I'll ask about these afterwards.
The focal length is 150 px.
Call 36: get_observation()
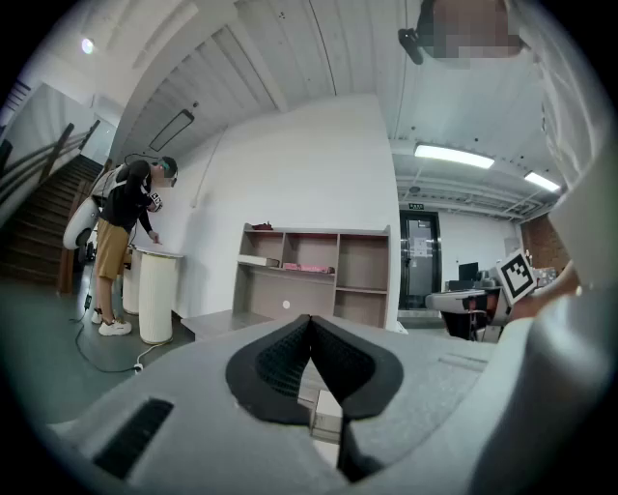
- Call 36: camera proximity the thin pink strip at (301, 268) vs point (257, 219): thin pink strip at (301, 268)
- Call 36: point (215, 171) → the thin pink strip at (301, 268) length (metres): 1.56
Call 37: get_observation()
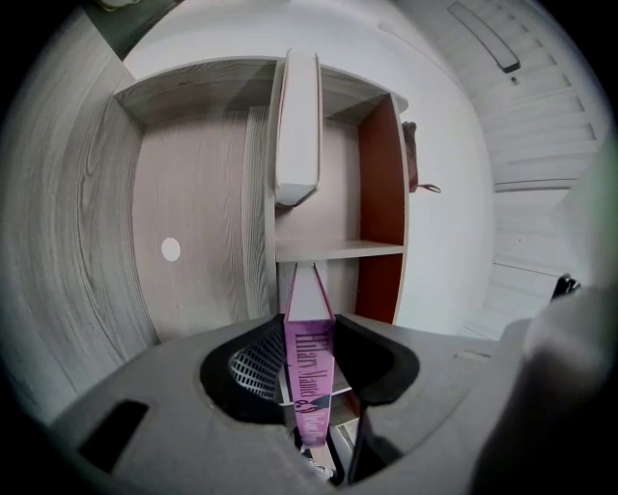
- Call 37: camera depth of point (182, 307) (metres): 0.19
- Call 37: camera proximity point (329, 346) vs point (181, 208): point (329, 346)
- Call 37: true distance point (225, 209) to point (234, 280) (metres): 0.11
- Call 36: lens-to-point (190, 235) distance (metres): 1.30
